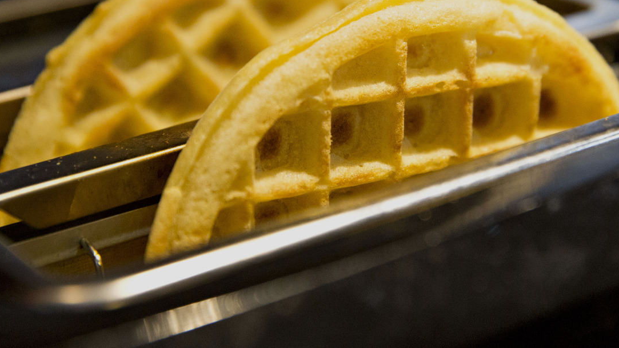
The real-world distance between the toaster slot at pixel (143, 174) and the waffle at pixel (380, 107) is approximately 0.05 m.
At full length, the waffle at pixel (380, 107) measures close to 0.08 m.
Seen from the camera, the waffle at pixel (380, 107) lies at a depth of 0.24 m.
